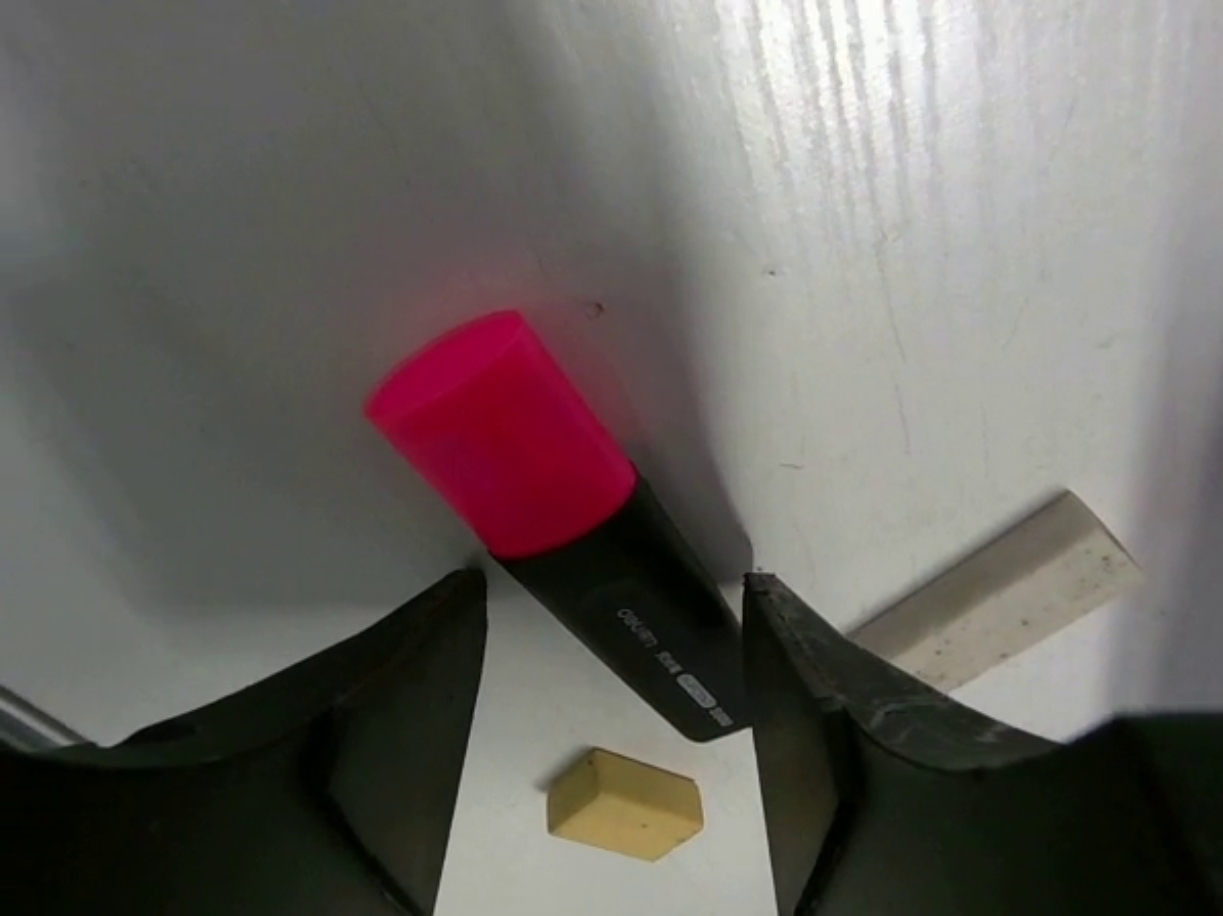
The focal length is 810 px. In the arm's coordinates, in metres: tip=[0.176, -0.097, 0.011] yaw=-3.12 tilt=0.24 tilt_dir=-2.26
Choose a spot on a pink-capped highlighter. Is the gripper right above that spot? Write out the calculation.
Pink-capped highlighter: pixel (549, 481)
Going straight down, the gripper lands at: (610, 588)
Error right in the picture: about -0.009 m
Error up in the picture: about 0.036 m
Picture right, in the arm's axes = (cos(yaw), sin(yaw)) = (cos(-3.12), sin(-3.12)) = (-1.000, -0.022)
Picture up, in the arm's axes = (-sin(yaw), cos(yaw)) = (0.022, -1.000)
Move = error right * picture right + error up * picture up = -0.009 * (-1.000, -0.022) + 0.036 * (0.022, -1.000) = (0.010, -0.036) m
New position = tip + move = (0.176, -0.097) + (0.010, -0.036) = (0.186, -0.133) m
Distance to move = sqrt(0.010^2 + (-0.036)^2) = 0.037 m
Lined up (within 0.02 m)? 0.037 >= 0.02, so no
